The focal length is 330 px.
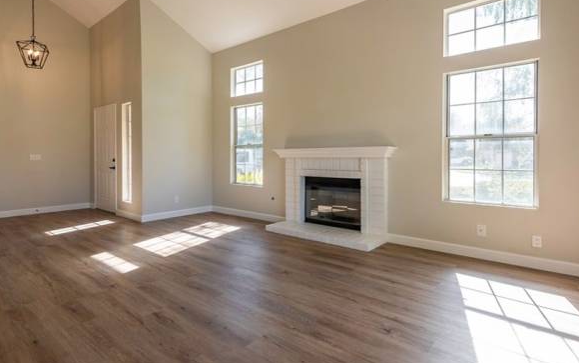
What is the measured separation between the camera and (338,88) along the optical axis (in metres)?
4.78

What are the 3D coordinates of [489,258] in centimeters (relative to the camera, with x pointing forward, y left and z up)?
(379, -216, -81)

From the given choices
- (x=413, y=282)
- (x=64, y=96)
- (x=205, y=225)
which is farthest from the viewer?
(x=64, y=96)

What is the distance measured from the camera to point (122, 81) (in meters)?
5.85

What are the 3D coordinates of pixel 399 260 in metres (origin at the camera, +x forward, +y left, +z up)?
(3.75, -1.19, -0.84)

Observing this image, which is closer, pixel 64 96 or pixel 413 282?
pixel 413 282

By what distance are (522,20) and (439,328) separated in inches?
128

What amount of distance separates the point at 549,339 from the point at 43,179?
7.86 meters

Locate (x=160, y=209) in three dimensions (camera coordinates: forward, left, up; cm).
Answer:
(578, 234, -48)

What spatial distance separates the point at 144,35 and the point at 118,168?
2518mm

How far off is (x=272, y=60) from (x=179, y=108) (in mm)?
1975

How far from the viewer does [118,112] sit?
597cm

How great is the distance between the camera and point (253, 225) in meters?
5.44

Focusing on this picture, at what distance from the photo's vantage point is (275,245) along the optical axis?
14.0 feet

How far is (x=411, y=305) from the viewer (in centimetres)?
268

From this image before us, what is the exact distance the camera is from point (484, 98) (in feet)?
12.3

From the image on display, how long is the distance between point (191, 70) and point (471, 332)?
5839mm

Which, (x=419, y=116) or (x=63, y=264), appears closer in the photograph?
(x=63, y=264)

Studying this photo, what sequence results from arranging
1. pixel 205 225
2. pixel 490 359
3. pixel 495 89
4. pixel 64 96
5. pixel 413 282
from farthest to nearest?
1. pixel 64 96
2. pixel 205 225
3. pixel 495 89
4. pixel 413 282
5. pixel 490 359

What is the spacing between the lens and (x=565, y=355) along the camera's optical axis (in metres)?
2.13

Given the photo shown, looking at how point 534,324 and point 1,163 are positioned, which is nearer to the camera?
point 534,324

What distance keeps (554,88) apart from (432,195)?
1597mm

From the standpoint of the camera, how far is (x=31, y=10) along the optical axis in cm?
579
